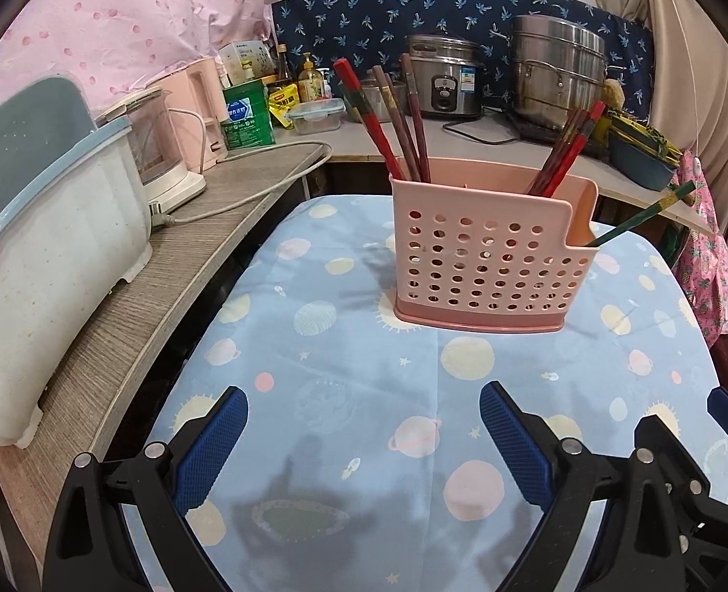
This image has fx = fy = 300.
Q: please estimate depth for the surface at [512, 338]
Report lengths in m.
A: 0.264
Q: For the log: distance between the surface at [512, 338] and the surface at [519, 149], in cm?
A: 52.3
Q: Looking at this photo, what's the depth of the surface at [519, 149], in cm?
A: 55.8
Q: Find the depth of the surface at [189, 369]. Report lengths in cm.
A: 27.2
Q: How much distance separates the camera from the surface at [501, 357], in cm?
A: 25.2
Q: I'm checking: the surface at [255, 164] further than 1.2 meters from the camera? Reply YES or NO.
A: NO
